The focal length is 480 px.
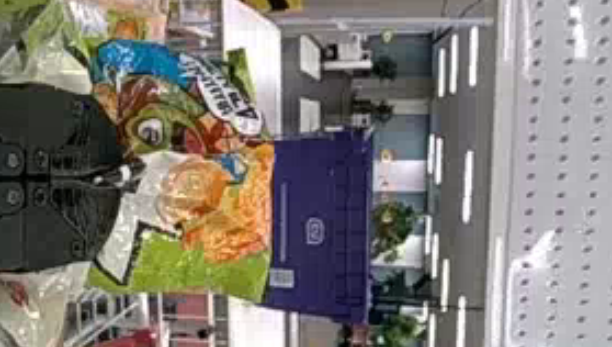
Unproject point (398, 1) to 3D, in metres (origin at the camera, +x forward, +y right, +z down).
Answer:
(2.060, 0.392, -0.738)

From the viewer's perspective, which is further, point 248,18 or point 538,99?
point 248,18

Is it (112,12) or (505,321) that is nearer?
(112,12)

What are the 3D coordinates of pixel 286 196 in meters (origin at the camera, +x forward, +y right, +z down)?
(1.341, -0.058, 0.065)

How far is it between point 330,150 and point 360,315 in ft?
1.52

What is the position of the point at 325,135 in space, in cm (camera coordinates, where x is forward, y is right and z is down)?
(133.4, 5.3, -10.7)

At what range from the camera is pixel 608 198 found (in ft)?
1.37

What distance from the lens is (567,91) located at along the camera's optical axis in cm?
41.2

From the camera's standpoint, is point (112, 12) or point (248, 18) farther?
point (248, 18)

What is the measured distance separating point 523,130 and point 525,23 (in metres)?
0.09

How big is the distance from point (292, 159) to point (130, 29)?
979 mm

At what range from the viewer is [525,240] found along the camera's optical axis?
1.416 feet

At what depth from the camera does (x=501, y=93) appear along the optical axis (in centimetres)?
42.0

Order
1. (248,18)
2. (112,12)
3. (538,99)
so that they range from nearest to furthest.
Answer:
1. (112,12)
2. (538,99)
3. (248,18)

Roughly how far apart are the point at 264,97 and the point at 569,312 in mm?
1113

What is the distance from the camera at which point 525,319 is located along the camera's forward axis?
1.447ft

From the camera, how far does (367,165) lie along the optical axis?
50.92 inches

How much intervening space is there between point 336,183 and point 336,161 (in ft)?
0.20

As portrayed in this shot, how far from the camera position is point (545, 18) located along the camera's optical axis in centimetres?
40.8

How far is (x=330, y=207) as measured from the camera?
1311mm

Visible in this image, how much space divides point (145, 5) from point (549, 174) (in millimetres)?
366

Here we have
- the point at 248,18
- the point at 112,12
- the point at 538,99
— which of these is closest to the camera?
the point at 112,12

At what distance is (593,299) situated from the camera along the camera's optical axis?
432mm
